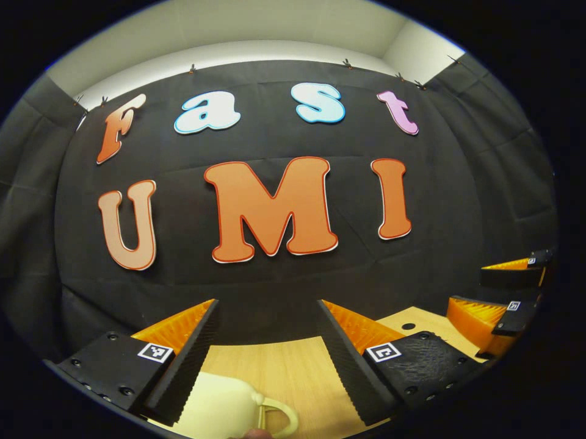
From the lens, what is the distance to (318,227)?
0.60 meters

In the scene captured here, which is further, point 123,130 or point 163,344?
point 123,130

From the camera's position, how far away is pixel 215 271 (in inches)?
21.88

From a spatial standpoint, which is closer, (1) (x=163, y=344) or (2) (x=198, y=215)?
(1) (x=163, y=344)

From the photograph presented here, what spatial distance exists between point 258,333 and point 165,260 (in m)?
0.44

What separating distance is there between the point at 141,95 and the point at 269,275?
107.1cm

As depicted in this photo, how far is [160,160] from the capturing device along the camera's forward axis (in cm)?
53.9

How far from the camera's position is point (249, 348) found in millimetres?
576

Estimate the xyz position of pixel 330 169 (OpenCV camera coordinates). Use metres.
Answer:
(0.125, -0.182, 0.609)

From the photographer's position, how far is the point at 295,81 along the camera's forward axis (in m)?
0.60

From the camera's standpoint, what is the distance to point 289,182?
588 millimetres

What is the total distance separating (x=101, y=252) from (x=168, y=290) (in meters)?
0.38

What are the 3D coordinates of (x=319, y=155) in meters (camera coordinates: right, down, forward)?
(0.092, -0.238, 0.606)

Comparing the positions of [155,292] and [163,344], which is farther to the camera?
[155,292]

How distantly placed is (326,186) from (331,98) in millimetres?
413

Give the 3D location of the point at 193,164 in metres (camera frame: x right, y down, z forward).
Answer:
(-0.320, -0.209, 0.554)

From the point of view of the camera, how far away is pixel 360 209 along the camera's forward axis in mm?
620

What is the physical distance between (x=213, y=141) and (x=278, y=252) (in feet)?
1.52

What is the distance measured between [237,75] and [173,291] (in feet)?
3.23

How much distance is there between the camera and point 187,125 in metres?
0.55

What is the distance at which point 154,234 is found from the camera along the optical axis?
52.8cm
